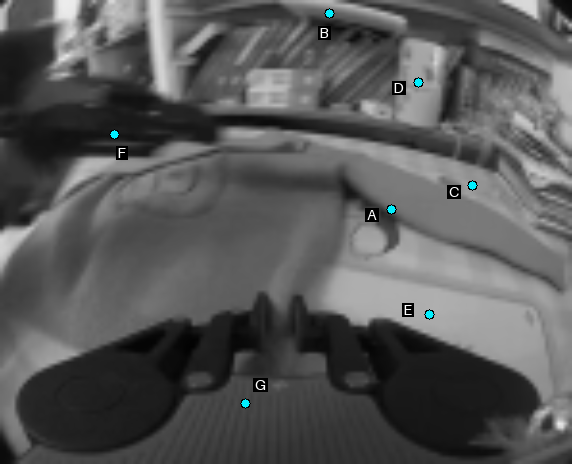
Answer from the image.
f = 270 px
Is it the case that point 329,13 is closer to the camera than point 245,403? No.
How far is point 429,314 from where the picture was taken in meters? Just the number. 0.158
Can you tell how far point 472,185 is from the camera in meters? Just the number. 0.312
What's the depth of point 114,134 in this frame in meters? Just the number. 0.132
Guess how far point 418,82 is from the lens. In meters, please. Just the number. 0.345
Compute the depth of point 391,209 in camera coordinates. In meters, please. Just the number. 0.248
